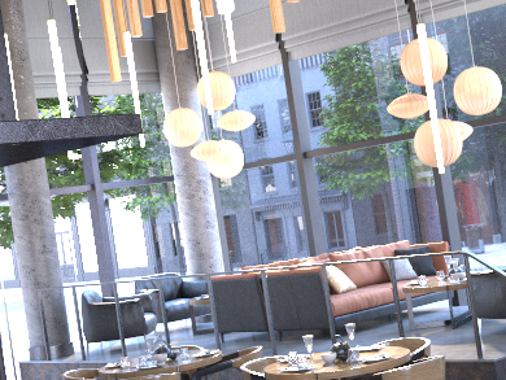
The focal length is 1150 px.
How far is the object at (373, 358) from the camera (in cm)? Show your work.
Endpoints: (357, 358), (391, 356)
True size ≈ 24.8 cm
Size in pixels = √((391 - 357)² + (358 - 356)²) = 34 px
Depth = focal length · true size / size in pixels = 1150 · 24.8 / 34 = 838.8 cm
